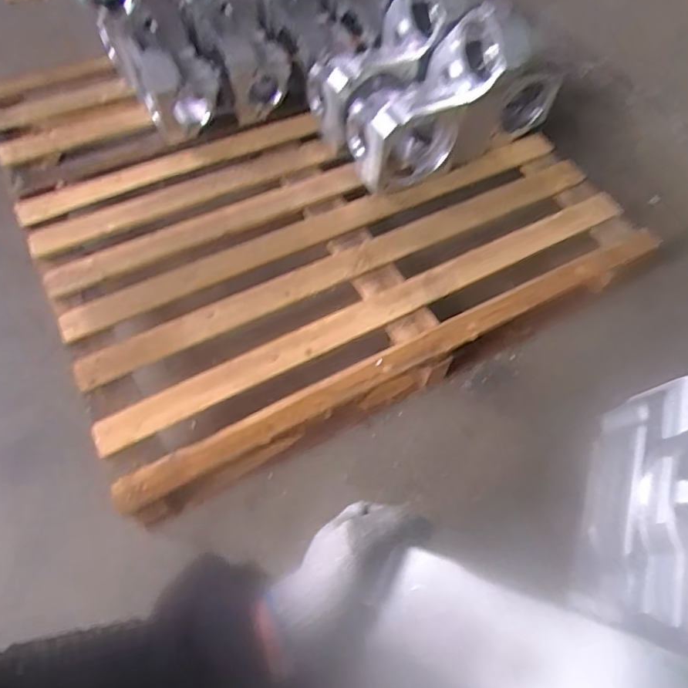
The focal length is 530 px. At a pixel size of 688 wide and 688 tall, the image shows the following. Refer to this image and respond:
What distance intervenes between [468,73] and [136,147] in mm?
730

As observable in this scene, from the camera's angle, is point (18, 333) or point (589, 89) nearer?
point (18, 333)

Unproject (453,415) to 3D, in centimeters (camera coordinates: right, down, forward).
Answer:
(21.7, 14.0, 105.3)

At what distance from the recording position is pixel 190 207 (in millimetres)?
1091

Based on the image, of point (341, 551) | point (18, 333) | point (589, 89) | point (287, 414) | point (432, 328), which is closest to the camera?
point (341, 551)

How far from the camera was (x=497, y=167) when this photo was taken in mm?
1168

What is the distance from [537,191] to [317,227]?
48.8 centimetres

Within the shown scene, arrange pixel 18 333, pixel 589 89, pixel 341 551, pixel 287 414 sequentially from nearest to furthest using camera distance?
pixel 341 551 < pixel 287 414 < pixel 18 333 < pixel 589 89

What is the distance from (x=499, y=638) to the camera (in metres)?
0.311

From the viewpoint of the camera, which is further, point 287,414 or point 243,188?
point 243,188

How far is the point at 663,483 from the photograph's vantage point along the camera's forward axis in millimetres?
372

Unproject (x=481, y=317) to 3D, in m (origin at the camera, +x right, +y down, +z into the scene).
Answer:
(0.249, -0.048, 0.954)

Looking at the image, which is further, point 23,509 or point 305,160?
point 305,160

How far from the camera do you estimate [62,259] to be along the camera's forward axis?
1.022 meters

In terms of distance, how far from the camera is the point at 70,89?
1.264 meters

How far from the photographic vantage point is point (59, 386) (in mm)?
1018

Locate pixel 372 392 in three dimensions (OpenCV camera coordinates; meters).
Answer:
(0.056, 0.093, 1.030)

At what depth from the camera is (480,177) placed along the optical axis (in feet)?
3.781

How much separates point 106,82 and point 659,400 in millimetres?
1373

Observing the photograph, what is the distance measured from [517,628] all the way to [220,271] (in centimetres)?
83.6

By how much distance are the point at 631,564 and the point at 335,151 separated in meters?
1.007

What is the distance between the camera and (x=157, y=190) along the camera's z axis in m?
1.097

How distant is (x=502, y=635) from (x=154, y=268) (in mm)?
881
